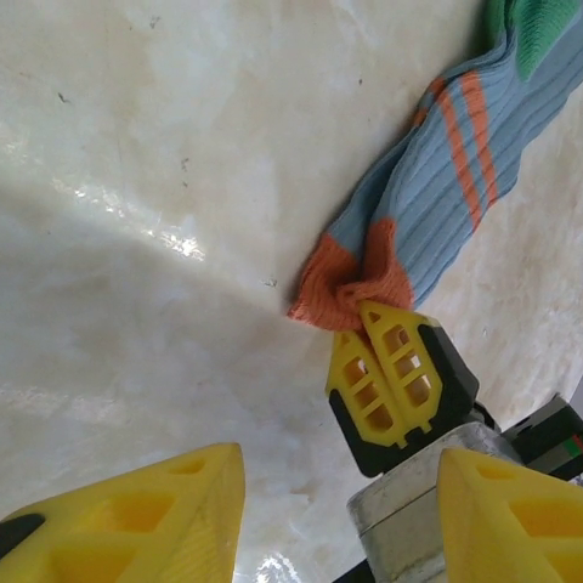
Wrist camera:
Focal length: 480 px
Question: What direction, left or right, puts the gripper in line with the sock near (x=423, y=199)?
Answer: right

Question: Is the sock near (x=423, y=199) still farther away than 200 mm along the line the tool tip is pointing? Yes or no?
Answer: no

